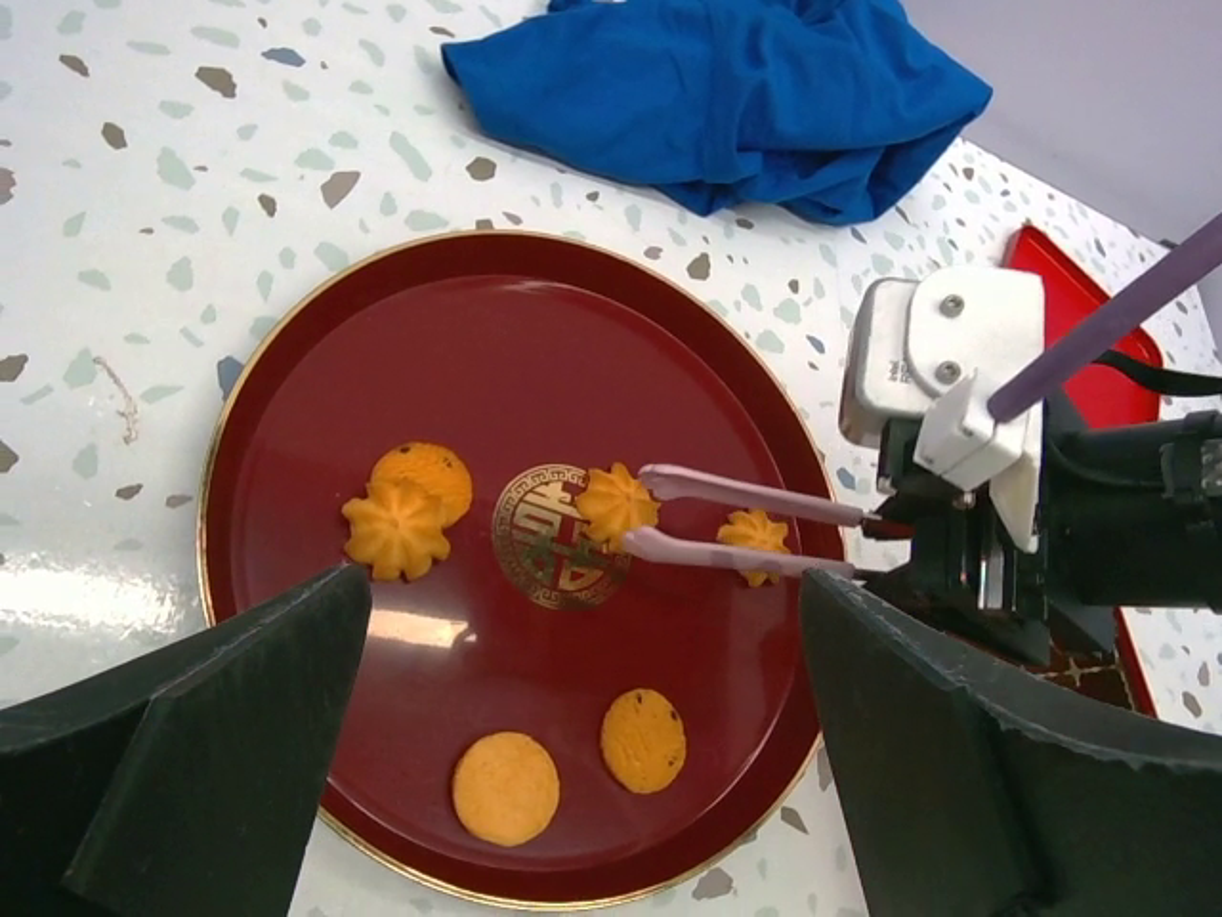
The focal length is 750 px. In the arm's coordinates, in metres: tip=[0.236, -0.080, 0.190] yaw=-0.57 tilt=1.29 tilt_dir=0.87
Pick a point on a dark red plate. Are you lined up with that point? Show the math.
Dark red plate: pixel (382, 362)
Where the gripper would land if it went straight down: (410, 689)
Error right in the picture ≈ -0.030 m
Error up in the picture ≈ 0.141 m
Picture right, in the arm's axes = (cos(yaw), sin(yaw)) = (cos(-0.57), sin(-0.57)) = (0.842, -0.540)
Picture up, in the arm's axes = (-sin(yaw), cos(yaw)) = (0.540, 0.842)
Move = error right · picture right + error up · picture up = -0.030 · (0.842, -0.540) + 0.141 · (0.540, 0.842) = (0.051, 0.135) m
New position = tip + move = (0.236, -0.080) + (0.051, 0.135) = (0.287, 0.055) m
Length of the move = √(0.051² + 0.135²) = 0.144 m
Lined up (within 0.02 m)? 0.144 ≥ 0.02, so no
